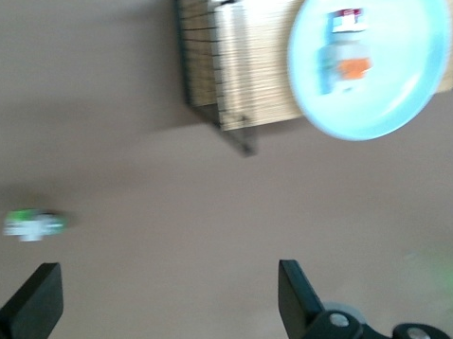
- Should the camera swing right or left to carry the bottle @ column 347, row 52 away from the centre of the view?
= left
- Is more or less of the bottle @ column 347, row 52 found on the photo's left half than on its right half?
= less
